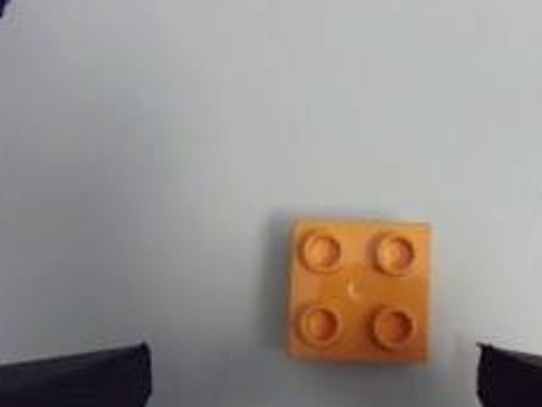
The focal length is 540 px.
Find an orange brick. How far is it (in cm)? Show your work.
Location: (360, 287)
Endpoints: (287, 289), (429, 289)
Size in pixels = 429 − 287 = 142 px
Real size ≈ 3.2 cm
Distance = focal length × real size / size in pixels = 540 × 3.2 / 142 = 12.2 cm
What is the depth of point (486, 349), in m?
0.110
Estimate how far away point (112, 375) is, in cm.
9.3
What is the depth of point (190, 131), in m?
0.150
